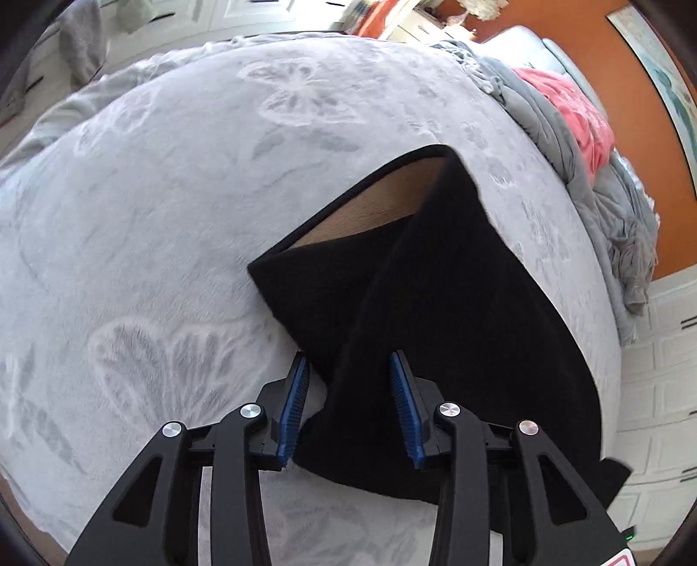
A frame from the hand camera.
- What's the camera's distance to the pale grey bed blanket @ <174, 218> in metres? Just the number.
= 0.114
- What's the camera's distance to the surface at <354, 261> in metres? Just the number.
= 0.142
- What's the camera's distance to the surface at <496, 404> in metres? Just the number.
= 0.166
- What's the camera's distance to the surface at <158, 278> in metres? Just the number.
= 0.106
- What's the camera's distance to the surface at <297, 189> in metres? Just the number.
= 0.153
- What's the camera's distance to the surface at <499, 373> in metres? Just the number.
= 0.169
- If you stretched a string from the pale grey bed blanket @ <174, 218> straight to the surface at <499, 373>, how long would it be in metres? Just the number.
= 0.229
